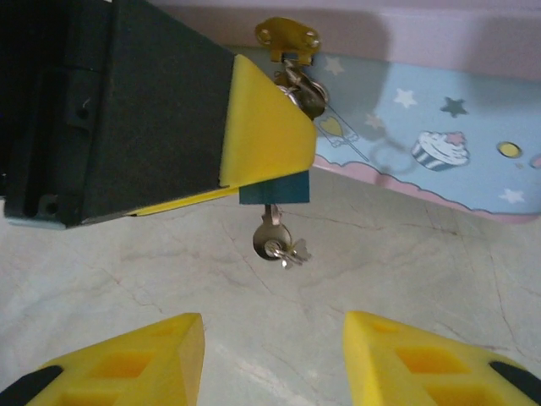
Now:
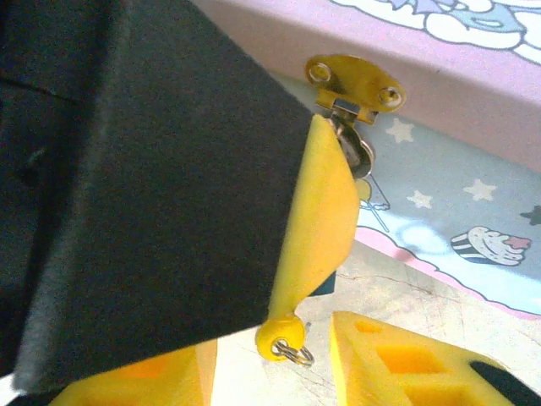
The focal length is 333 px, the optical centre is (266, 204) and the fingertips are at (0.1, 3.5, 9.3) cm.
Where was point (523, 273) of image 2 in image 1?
[478, 169]
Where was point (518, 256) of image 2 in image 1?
[464, 152]
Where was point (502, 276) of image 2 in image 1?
[465, 177]
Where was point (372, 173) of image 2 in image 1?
[332, 108]
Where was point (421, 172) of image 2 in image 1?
[361, 95]
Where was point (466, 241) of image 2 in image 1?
[422, 150]
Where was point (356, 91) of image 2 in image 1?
[291, 43]
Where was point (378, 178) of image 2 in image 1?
[338, 111]
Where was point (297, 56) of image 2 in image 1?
[248, 28]
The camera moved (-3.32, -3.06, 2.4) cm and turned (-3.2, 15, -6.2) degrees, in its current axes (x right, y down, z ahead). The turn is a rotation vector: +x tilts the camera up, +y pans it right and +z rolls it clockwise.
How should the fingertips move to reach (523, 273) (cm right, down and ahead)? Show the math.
Match in image 1: (478, 169)
Lens distortion: small
With the camera's turn undone = (478, 169) rotated by (3.2, -15, 6.2) degrees = (375, 171)
Shift in x = 375 − 523 = -148 px
Pixels from centre = 375 − 266 = 109 px
Depth = (focal length × move right − pixels from centre × move ahead) ÷ shift = (333 × (-3.32) − 109 × 2.4) ÷ (-148) = (-1105.56 − 261.6) ÷ (-148) = -1367.16 ÷ (-148) = 9.2 cm
Right of the camera = (x − centre x) × depth ÷ focal length = (523 − 266) × 9.2 ÷ 333 = 7.1 cm
Down from the camera = (y − centre y) × depth ÷ focal length = (273 − 204) × 9.2 ÷ 333 = 1.9 cm
From the fingertips = (right, down, depth) − fingertips = (7.1, 1.9, 9.2) − (0.1, 3.5, 9.3) = (7.0, -1.6, -0.1) cm
Between the fingers? no
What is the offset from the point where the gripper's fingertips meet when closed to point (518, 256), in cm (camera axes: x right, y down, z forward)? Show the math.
Match in image 1: (464, 152)
Lens distortion: small
With the camera's turn undone = (464, 152) rotated by (3.2, -15, 6.2) degrees = (366, 155)
Shift in x = 366 − 518 = -152 px
Pixels from centre = 366 − 266 = 100 px
Depth = (focal length × move right − pixels from centre × move ahead) ÷ shift = (333 × (-3.32) − 100 × 2.4) ÷ (-152) = (-1105.56 − 240) ÷ (-152) = -1345.56 ÷ (-152) = 8.9 cm
Right of the camera = (x − centre x) × depth ÷ focal length = (518 − 266) × 8.9 ÷ 333 = 6.7 cm
Down from the camera = (y − centre y) × depth ÷ focal length = (256 − 204) × 8.9 ÷ 333 = 1.4 cm
From the fingertips = (right, down, depth) − fingertips = (6.7, 1.4, 8.9) − (0.1, 3.5, 9.3) = (6.6, -2.1, -0.4) cm
Between the fingers? no
